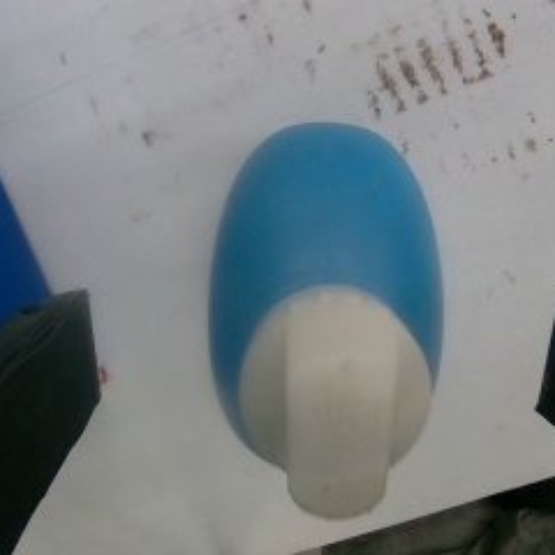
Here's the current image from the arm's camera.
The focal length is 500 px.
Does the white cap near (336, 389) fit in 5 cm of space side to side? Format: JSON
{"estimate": true}
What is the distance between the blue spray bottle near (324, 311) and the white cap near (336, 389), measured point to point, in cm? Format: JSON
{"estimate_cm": 1.4}
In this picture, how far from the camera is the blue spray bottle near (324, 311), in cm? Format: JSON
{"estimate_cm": 8.5}
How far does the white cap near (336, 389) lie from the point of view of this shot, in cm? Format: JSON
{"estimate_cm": 7.7}
